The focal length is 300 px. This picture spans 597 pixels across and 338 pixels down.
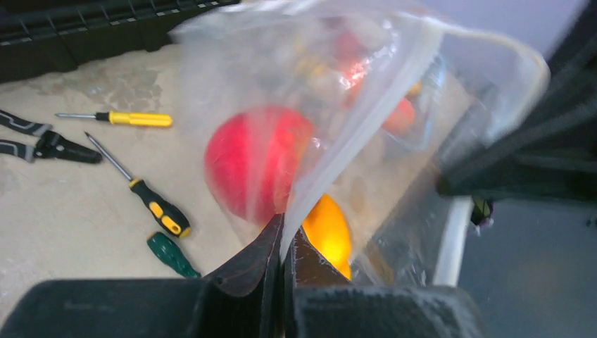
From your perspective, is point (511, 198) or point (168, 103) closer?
point (511, 198)

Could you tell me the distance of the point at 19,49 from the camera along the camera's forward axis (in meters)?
0.356

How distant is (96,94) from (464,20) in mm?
715

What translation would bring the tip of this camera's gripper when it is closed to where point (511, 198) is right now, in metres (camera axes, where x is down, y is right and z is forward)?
(-0.010, 0.115, 0.007)

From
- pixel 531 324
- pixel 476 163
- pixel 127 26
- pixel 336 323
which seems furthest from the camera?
pixel 531 324

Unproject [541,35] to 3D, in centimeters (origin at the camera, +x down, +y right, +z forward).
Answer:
(-25.8, 45.8, 57.6)

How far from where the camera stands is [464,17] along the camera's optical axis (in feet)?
2.113

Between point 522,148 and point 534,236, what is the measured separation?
24.40 inches

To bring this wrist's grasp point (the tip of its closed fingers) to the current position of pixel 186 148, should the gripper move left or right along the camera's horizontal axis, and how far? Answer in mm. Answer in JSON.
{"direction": "left", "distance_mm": 168}

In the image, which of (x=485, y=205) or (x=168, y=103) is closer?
(x=168, y=103)

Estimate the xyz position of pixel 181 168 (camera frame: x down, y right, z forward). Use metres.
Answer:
(-0.002, -0.178, 0.447)

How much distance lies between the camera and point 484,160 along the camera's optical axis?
144mm

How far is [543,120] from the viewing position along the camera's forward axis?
135mm

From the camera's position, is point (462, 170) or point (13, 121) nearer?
point (462, 170)

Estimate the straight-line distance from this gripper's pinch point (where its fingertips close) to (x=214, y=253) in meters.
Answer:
0.319

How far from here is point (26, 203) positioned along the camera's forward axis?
1.240 ft

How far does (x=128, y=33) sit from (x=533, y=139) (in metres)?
0.480

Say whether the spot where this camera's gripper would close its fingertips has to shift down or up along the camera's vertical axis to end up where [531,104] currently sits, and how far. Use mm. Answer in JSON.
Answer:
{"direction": "up", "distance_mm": 56}

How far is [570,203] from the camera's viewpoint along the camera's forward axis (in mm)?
154

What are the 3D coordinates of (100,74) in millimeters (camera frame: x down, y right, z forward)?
(-141, -300, 446)

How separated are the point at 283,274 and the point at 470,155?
11.8 cm

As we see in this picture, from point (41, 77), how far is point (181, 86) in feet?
0.606

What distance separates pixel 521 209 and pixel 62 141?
81.2 centimetres

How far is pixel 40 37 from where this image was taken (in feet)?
1.091

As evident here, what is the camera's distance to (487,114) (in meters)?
0.152

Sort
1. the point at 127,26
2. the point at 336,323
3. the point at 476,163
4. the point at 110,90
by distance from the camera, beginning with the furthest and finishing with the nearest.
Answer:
1. the point at 110,90
2. the point at 127,26
3. the point at 476,163
4. the point at 336,323

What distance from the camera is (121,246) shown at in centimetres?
39.7
